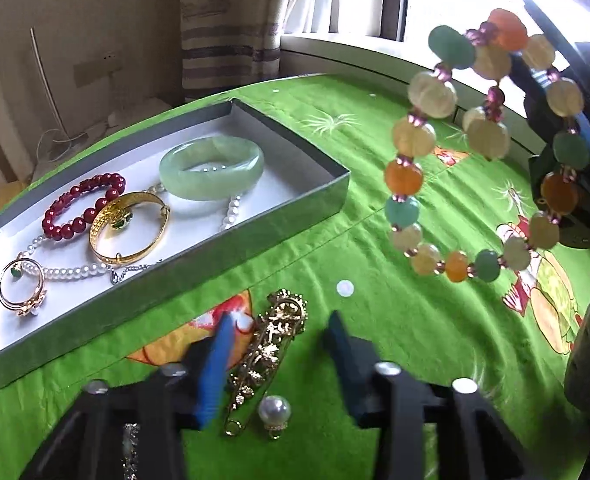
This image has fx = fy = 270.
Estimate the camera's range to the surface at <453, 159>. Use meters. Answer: 0.240 meters.
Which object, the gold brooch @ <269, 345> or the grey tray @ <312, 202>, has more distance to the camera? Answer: The grey tray.
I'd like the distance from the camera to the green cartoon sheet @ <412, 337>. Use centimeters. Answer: 12.4 centimeters.
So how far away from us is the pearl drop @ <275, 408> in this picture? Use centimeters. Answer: 9.2 centimeters.
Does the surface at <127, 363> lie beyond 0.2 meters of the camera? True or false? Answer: False.
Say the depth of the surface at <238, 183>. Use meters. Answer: 0.169 meters.
